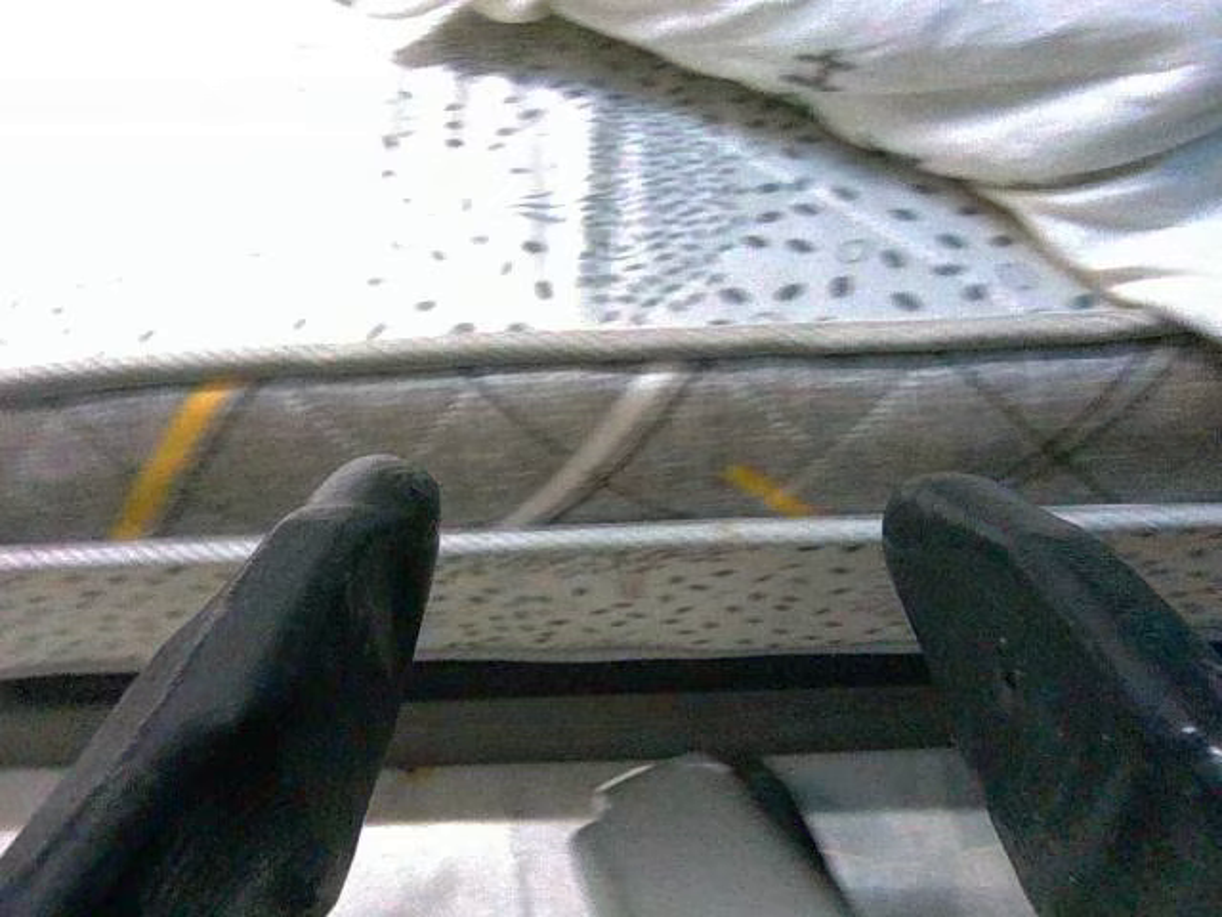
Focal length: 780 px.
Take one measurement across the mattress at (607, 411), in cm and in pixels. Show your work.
Actual size ≈ 26.0 cm
Edges: (597, 37), (614, 657)
Size in the image = √((614 − 597)² + (657 − 37)²) = 620 px
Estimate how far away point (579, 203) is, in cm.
23.9
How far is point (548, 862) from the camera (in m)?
0.519
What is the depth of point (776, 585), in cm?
29.2
